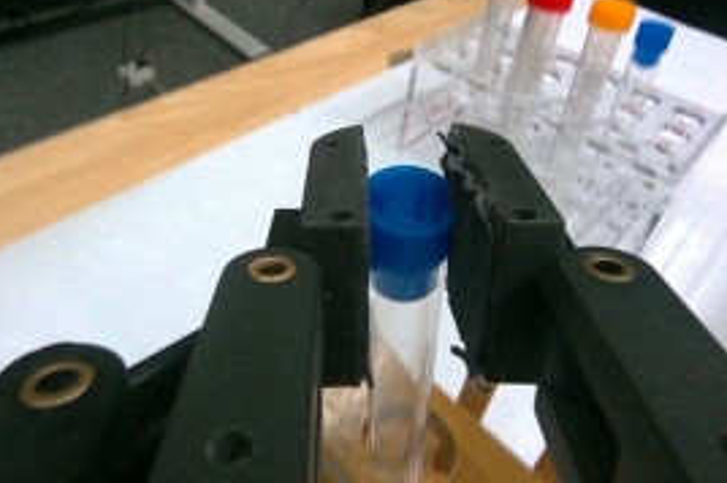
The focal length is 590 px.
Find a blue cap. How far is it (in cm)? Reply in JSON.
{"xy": [410, 210], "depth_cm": 9.3}
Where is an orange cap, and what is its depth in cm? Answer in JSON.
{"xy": [614, 9], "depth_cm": 28.5}
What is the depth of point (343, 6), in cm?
202.7
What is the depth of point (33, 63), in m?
1.584
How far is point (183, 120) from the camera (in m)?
0.420
